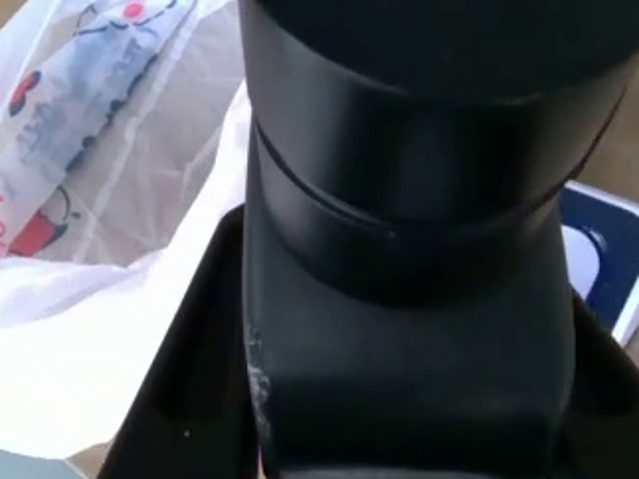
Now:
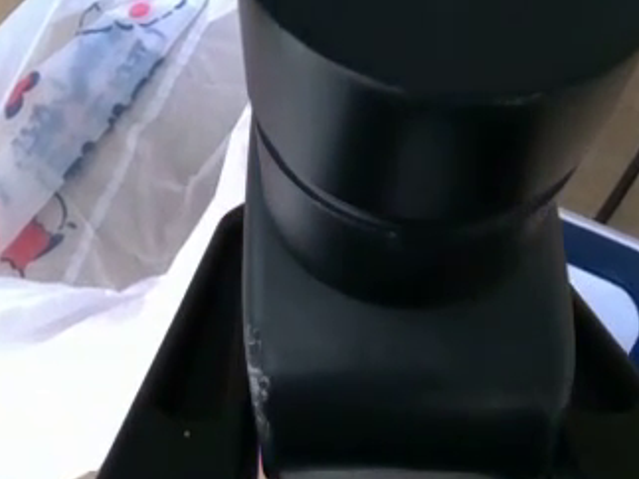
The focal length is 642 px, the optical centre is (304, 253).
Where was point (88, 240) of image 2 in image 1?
[91, 228]
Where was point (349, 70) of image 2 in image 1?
on the gripper
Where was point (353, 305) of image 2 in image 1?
on the gripper
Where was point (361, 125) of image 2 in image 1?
on the gripper
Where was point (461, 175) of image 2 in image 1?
on the gripper
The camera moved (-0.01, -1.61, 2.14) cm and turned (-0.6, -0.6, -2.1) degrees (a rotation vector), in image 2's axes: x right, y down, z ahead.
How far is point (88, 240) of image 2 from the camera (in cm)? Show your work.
Match in image 1: (91, 228)
Lens distortion: small
Without the rotation = (91, 228) rotated by (0.6, 0.6, 2.1) degrees = (100, 214)
Shift in y = 214 - 240 = -26 px
Pixels from centre = 214 - 253 = -39 px
Depth = (focal length · move down - pixels from centre · move ahead) / shift = (642 · (-1.61) - (-39) · 2.14) / (-26) = (-1033.62 - (-83.46)) / (-26) = -950.16 / (-26) = 36.5 cm
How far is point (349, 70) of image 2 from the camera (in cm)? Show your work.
Match in image 1: it moves with the camera, so can't triangulate
Depth ≈ 4.6 cm
